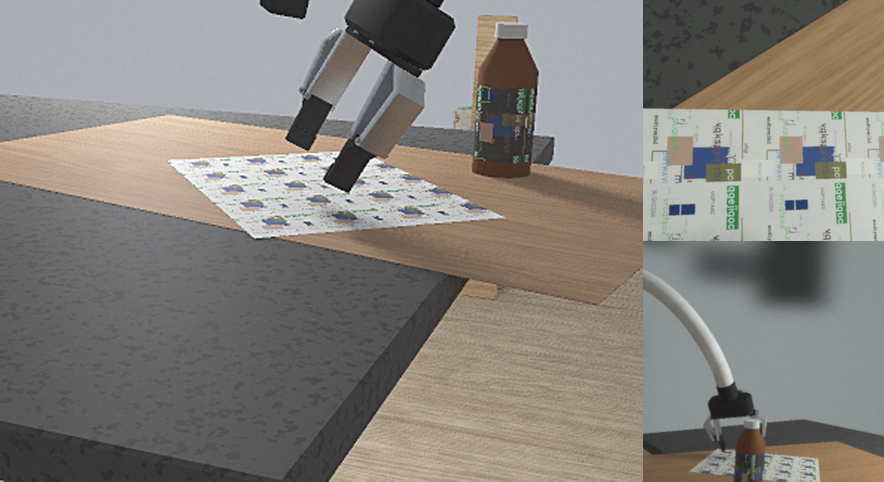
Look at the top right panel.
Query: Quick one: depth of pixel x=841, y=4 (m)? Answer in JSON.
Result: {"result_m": 0.176}
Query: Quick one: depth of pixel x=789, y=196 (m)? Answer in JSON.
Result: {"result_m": 0.148}
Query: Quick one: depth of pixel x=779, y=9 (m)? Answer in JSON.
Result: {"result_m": 0.173}
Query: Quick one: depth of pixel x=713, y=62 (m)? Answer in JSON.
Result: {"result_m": 0.164}
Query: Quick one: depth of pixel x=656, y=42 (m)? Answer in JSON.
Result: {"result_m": 0.165}
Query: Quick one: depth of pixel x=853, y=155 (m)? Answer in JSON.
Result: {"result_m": 0.154}
